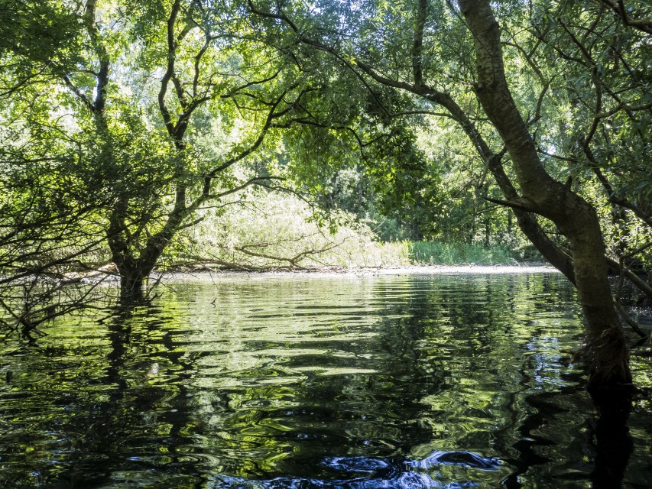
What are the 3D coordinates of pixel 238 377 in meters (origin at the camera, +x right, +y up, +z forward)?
(-1.08, -1.64, 6.39)

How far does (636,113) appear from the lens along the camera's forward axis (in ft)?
21.9

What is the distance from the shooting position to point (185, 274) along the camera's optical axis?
29151 millimetres

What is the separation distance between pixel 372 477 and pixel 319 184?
10986mm

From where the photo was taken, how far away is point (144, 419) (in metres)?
4.79

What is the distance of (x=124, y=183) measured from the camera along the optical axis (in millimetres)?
8290

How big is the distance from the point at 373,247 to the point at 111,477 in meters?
27.2

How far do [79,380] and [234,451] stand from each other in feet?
10.1

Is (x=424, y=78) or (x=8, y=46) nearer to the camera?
(x=8, y=46)

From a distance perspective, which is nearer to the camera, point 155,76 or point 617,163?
point 617,163

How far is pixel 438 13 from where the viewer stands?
9052mm

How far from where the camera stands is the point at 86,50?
12.6 m

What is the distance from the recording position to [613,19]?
6.44 metres

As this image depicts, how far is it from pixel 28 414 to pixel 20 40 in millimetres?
6286

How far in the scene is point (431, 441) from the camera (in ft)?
14.0

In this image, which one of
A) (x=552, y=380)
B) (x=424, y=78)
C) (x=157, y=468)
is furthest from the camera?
(x=424, y=78)

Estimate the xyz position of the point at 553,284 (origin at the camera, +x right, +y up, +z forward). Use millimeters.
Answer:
(9480, -1675, 21591)

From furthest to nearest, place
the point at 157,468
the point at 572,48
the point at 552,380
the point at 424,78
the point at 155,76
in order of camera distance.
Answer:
the point at 155,76
the point at 424,78
the point at 572,48
the point at 552,380
the point at 157,468

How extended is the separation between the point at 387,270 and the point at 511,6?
24534 mm

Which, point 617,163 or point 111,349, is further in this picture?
point 111,349

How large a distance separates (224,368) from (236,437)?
8.47ft

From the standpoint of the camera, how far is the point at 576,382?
6.26m

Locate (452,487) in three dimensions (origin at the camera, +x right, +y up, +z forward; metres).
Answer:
(0.85, -1.62, 3.45)
